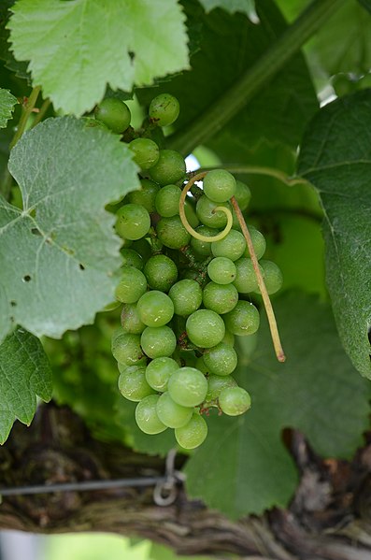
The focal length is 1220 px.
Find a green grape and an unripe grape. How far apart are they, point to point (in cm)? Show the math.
Green grape: at (188, 386), depth ≈ 44.9 cm
Unripe grape: at (113, 114), depth ≈ 48.5 cm
Offset in the image plane ≈ 10.9 cm
Depth offset = 48.5 - 44.9 = 3.6 cm
Total distance = √(offset in the image plane² + depth offset²) = √(10.9² + 3.6²) = 11.5 cm
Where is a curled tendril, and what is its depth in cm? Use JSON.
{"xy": [216, 209], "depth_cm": 48.4}
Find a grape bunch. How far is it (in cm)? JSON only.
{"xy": [182, 284], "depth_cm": 48.0}
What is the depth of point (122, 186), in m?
0.437
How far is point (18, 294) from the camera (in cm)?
45.1
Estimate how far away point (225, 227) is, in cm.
48.7
